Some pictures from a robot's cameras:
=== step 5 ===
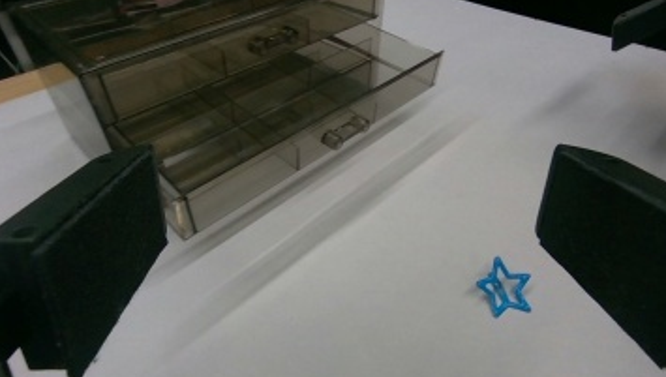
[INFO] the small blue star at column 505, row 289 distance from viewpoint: 0.233 m.
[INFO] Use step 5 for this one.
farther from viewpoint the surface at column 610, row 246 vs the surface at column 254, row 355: The surface at column 254, row 355.
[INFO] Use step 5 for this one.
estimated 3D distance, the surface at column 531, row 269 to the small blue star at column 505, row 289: 0.025 m.
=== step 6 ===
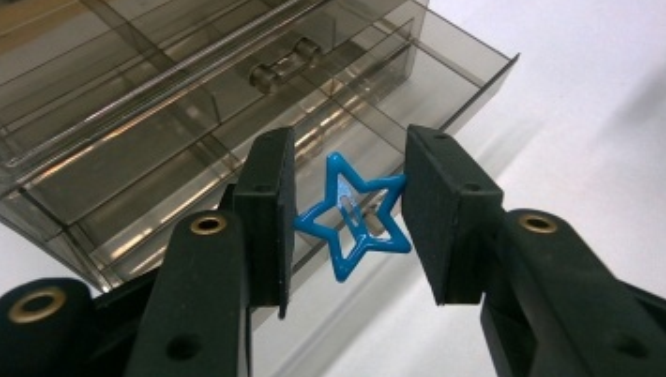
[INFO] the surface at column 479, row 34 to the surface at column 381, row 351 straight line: 0.260 m.
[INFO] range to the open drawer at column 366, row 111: 0.278 m.
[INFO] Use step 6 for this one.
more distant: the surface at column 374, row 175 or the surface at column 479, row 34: The surface at column 479, row 34.
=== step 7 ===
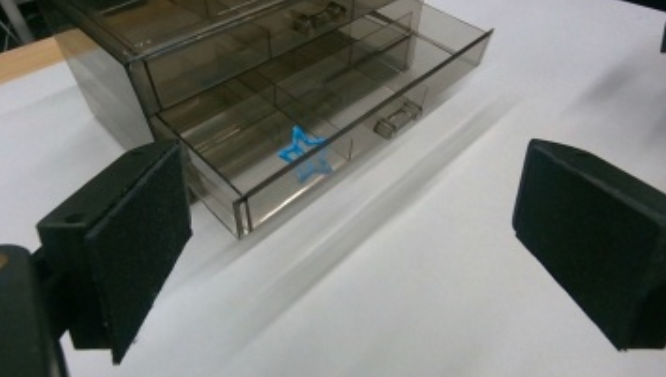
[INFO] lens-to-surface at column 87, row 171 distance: 0.278 m.
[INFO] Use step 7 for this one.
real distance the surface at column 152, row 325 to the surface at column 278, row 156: 0.134 m.
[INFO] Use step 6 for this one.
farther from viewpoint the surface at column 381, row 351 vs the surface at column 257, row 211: The surface at column 381, row 351.
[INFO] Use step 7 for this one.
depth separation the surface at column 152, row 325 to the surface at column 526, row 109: 0.124 m.
